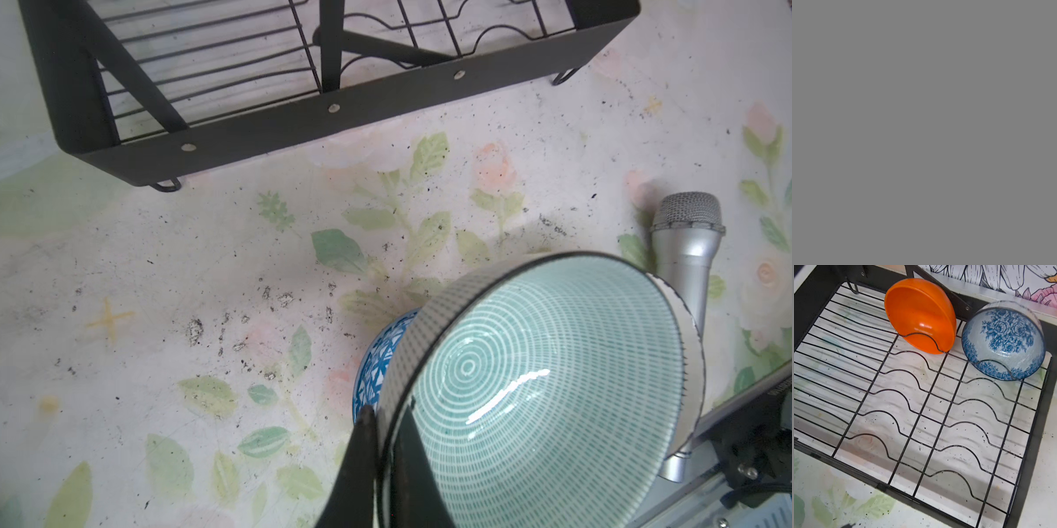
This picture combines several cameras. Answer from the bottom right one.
Q1. i wonder if the blue floral bowl located at (x=1002, y=341) is wider than 20 centimeters
A1. no

Q2. So how far away from us is the orange bowl located at (x=919, y=315) in this picture? No need to be exact.
A2. Its depth is about 32 centimeters.

